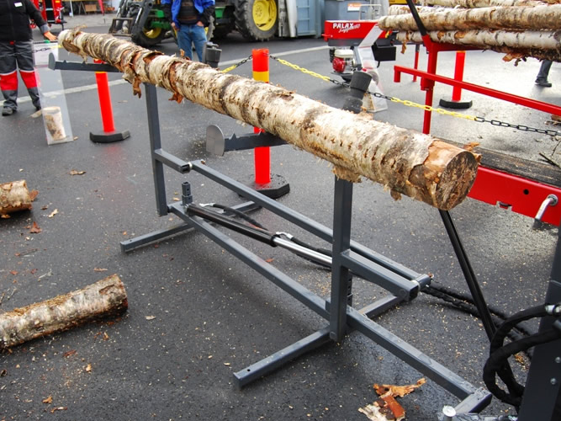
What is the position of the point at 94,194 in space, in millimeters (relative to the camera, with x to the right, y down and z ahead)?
(-1849, -163, 5036)

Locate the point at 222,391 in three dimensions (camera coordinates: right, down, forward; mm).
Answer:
(-304, 943, 2665)

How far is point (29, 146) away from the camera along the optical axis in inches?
251

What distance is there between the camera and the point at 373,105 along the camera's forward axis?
7128mm

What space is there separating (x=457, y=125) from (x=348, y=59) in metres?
2.20

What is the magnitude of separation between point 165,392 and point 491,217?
3246 mm

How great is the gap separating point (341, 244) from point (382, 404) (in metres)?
0.82

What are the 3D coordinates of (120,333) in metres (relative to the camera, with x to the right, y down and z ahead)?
(-0.97, 0.75, 3.10)

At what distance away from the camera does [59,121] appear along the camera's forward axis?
636 centimetres

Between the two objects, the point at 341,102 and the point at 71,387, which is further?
the point at 341,102

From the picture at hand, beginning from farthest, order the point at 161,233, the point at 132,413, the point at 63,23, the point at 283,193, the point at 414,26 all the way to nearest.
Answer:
the point at 63,23
the point at 414,26
the point at 283,193
the point at 161,233
the point at 132,413

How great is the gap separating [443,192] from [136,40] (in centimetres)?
1214

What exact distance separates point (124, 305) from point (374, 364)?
157 cm

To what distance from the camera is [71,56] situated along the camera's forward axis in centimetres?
1187

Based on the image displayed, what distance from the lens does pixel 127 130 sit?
675cm

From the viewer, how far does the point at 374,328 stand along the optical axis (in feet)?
8.73

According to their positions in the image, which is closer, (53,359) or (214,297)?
(53,359)

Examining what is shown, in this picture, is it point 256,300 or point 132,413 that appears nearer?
point 132,413

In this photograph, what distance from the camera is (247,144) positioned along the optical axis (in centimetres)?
295

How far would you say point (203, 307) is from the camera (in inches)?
131

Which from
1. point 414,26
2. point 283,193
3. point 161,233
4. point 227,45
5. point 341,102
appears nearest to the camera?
point 161,233

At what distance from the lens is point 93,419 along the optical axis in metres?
2.50

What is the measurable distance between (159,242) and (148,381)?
5.30ft
